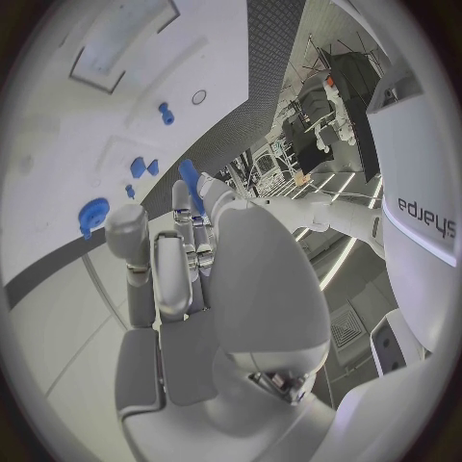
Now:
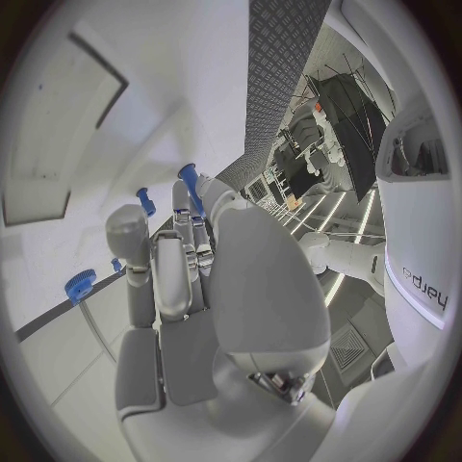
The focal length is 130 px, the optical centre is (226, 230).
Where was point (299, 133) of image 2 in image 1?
[309, 104]
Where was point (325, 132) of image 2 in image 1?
[337, 108]
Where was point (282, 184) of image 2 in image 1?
[290, 158]
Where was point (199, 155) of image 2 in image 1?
[210, 83]
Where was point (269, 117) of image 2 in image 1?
[270, 66]
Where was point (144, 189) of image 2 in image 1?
[166, 104]
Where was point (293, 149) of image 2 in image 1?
[302, 122]
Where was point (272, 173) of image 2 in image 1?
[281, 147]
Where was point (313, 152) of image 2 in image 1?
[323, 128]
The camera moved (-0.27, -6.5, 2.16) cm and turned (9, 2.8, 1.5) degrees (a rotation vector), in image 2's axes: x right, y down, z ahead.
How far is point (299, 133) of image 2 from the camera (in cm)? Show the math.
Same point in image 1: (309, 104)
Lens distortion: too large to triangulate
Depth by eye: about 119.9 cm
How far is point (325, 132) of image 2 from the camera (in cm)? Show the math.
Same point in image 1: (337, 108)
Lens distortion: too large to triangulate
Depth by eye: about 152.7 cm
